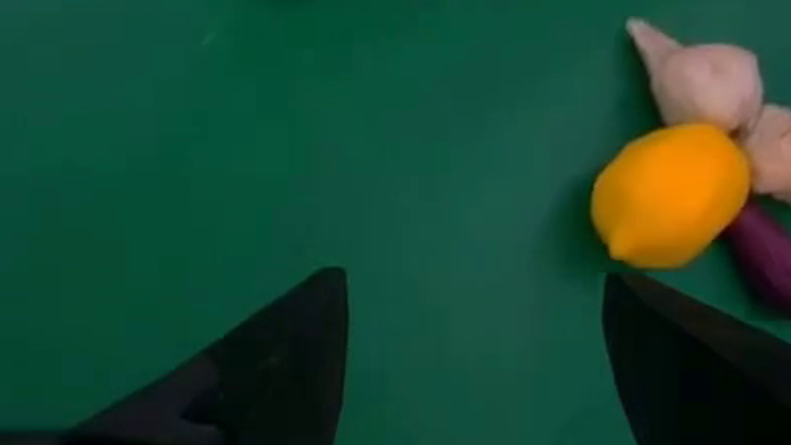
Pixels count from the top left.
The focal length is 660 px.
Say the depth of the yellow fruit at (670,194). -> Looks like 23.8 centimetres.
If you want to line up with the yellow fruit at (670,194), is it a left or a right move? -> I'm going with right.
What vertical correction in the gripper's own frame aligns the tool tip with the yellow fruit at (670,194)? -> Move 2.7 centimetres down.
